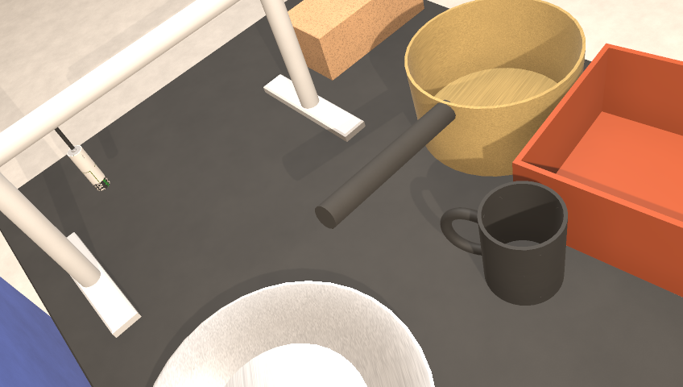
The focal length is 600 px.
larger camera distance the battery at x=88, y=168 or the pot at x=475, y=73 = the pot
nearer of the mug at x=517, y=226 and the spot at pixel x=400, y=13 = the mug at x=517, y=226
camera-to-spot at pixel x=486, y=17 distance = 25 inches
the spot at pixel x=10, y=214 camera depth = 21 inches
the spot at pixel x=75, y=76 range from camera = 84 inches
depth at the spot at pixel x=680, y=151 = 22 inches
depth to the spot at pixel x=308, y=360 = 20 inches
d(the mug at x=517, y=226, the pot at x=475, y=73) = 9 inches
